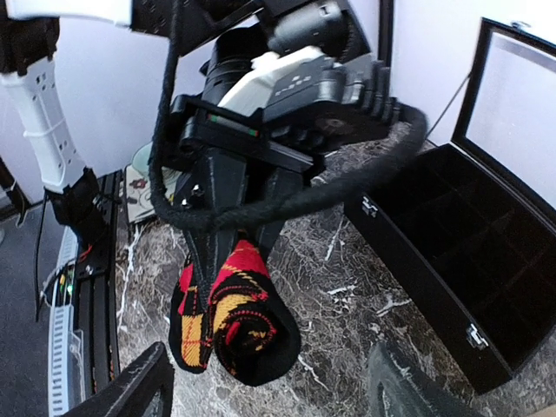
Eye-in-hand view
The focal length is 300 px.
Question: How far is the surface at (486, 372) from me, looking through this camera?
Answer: 9.1in

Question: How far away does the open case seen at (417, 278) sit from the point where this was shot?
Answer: 13.1in

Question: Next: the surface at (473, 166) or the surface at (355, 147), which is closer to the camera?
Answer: the surface at (473, 166)

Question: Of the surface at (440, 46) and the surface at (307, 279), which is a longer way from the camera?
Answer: the surface at (440, 46)

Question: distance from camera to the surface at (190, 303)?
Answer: 6.7in

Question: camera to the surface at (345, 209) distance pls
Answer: 18.8in

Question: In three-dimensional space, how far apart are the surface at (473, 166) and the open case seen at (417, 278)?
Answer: 10.3in

